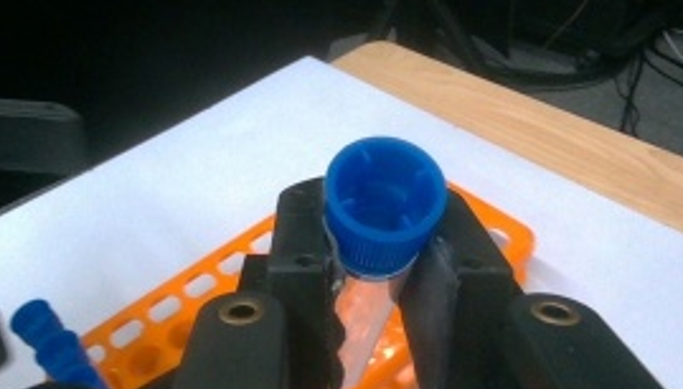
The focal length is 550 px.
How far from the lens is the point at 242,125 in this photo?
0.500 m

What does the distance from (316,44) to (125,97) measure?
585 mm

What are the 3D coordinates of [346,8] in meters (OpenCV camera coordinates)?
(0.012, -0.517, 1.542)

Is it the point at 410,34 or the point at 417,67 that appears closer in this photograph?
the point at 417,67

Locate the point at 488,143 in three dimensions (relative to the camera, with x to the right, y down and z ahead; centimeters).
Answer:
(11.5, -4.0, 44.0)

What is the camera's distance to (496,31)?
1.484 metres

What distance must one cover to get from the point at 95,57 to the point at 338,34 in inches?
28.96

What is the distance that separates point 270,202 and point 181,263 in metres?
0.081

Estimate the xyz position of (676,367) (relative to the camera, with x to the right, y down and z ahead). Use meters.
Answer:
(0.170, 0.088, 0.288)

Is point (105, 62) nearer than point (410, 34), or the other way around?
point (105, 62)

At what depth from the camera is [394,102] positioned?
0.498 m

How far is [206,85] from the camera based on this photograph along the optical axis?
125.6 cm

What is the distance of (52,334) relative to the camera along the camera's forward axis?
202mm

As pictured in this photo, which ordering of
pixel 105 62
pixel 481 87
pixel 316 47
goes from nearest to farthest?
1. pixel 481 87
2. pixel 105 62
3. pixel 316 47

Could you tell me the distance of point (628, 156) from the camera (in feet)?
1.450

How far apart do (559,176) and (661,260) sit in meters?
0.090

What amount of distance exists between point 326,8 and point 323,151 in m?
1.109

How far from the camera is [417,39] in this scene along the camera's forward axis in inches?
62.39

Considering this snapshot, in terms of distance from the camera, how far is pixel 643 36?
1580 millimetres

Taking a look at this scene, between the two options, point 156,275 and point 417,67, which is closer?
point 156,275

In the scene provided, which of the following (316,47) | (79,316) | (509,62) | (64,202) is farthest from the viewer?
(509,62)

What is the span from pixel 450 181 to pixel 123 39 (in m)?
0.853

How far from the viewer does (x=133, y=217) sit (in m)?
0.424
